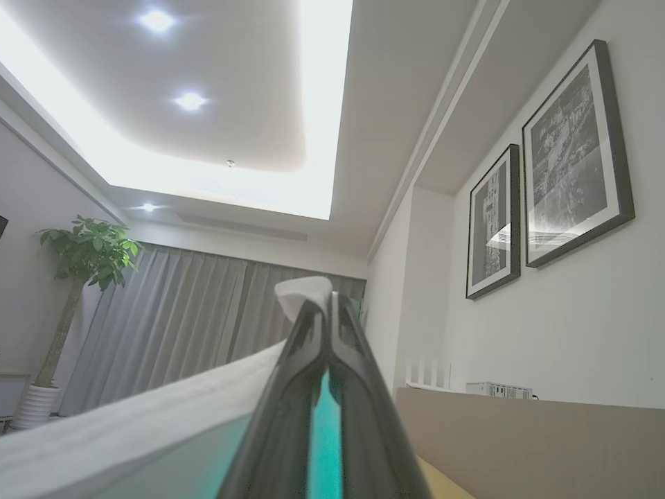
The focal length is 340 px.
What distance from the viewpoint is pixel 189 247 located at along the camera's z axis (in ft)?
13.47

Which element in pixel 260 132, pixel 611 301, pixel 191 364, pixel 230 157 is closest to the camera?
pixel 611 301

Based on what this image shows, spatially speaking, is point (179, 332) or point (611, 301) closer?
point (611, 301)

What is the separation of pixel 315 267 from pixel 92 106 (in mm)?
2564

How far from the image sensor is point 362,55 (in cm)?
181.3

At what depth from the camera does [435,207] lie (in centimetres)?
227.5

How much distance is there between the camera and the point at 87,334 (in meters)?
3.71

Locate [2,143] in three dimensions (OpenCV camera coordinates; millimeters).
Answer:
(-2511, -811, 2498)

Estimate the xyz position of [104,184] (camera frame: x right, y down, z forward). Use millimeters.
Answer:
(-2389, -687, 3529)

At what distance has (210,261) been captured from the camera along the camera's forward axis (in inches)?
162.00

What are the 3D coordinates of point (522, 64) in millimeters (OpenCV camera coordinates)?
(774, -754, 1445)

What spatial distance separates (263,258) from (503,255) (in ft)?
10.13

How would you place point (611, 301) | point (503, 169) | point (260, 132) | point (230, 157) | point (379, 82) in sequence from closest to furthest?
1. point (611, 301)
2. point (503, 169)
3. point (379, 82)
4. point (260, 132)
5. point (230, 157)

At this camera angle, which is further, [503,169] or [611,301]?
[503,169]

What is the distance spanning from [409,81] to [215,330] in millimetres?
3165

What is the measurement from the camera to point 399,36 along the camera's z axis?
66.42 inches

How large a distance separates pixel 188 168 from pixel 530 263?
2.96m

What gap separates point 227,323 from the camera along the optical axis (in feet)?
12.61

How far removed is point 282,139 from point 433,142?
1.14 meters

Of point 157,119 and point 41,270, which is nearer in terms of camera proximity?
point 157,119

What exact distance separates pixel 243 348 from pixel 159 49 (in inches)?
112.87

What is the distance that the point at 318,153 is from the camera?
8.775ft

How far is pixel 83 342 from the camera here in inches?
144.37
